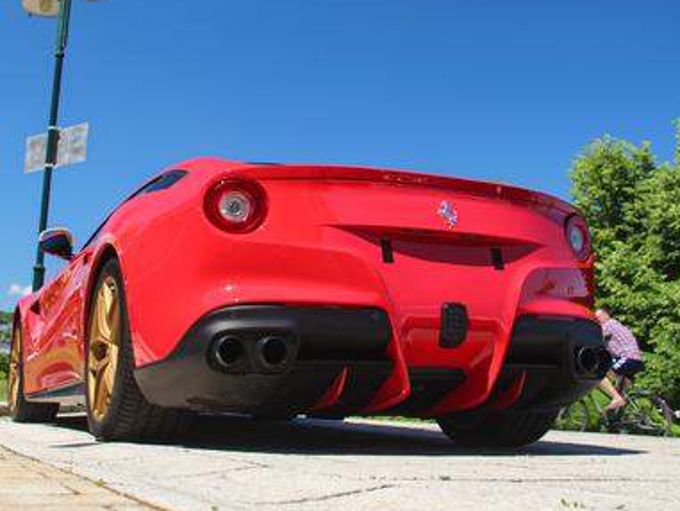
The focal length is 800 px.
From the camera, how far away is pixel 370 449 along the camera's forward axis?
167 inches

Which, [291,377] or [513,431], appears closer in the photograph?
[291,377]

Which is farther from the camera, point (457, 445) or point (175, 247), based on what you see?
point (457, 445)

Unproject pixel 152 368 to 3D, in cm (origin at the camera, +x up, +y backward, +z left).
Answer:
(-49, -346, 81)

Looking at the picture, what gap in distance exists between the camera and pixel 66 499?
2167 mm

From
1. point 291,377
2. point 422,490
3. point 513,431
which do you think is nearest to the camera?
point 422,490

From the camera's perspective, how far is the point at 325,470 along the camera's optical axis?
290cm

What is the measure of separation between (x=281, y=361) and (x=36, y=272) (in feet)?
24.0

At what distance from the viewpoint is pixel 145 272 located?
360 cm

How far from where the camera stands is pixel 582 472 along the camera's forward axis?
3.27m

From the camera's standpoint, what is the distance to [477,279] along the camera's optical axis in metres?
3.71

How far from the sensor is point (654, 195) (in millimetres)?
26234

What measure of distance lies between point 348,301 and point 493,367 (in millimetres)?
810

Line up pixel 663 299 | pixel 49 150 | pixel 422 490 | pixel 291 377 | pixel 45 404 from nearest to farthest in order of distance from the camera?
1. pixel 422 490
2. pixel 291 377
3. pixel 45 404
4. pixel 49 150
5. pixel 663 299

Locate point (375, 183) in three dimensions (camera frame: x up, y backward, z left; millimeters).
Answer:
(327, -3616, -160)

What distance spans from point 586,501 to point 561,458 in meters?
1.73

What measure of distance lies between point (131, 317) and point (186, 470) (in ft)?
3.31

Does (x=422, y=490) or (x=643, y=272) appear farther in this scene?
(x=643, y=272)

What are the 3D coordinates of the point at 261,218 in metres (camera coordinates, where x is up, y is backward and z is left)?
(0.16, -3.42, 0.34)

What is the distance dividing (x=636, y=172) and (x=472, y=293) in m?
30.7

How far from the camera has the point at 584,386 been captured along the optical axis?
4.00 m

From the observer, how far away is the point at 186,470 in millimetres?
2857

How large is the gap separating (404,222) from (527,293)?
0.72 metres
